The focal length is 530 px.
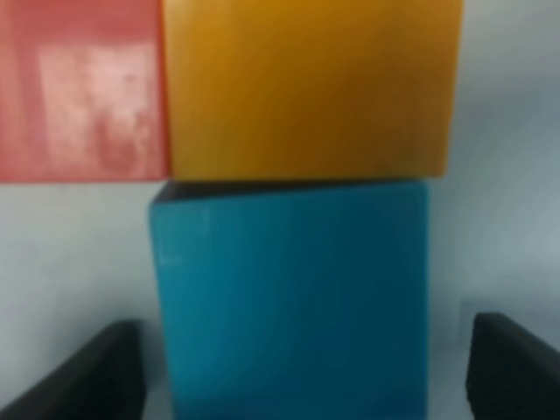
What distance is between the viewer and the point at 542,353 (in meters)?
0.10

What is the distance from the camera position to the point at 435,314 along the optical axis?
13.1cm

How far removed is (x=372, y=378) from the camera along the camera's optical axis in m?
0.10

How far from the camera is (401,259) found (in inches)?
3.64

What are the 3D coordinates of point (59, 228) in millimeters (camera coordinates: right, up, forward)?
(-47, -4, 114)

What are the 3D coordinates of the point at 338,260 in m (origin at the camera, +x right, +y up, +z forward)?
(0.010, -0.008, 0.091)

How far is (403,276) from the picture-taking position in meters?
0.09

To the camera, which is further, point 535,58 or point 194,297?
point 535,58

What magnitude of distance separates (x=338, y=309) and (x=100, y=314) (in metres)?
0.06

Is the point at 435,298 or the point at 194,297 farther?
the point at 435,298

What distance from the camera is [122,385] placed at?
106 mm

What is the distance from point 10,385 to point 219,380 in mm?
58

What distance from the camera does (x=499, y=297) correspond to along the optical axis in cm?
13.1

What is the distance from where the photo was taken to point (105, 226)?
0.378ft

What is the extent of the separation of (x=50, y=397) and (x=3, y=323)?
0.04 m

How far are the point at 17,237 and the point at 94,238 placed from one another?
16mm

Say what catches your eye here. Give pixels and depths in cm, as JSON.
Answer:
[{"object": "blue cube", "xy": [293, 297], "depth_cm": 9.2}]
